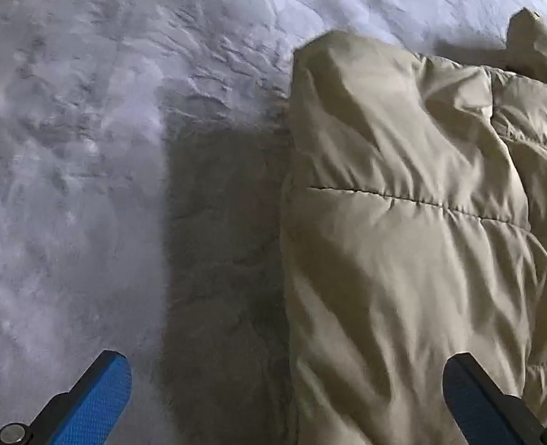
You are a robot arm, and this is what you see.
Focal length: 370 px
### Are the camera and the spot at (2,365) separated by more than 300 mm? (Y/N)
N

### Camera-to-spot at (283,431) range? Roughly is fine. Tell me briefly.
Around 150 mm.

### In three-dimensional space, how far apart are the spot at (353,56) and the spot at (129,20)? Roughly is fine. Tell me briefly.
Best guess: 150 mm.

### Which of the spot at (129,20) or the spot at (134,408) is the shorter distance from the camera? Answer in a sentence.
Pretty sure it's the spot at (134,408).

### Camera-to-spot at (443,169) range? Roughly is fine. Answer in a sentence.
It's 141 mm away.

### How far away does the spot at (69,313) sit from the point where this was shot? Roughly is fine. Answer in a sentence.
It's 159 mm away.

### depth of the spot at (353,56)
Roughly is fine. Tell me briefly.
155 mm from the camera.

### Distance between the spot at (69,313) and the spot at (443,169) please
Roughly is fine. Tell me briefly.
Roughly 181 mm.

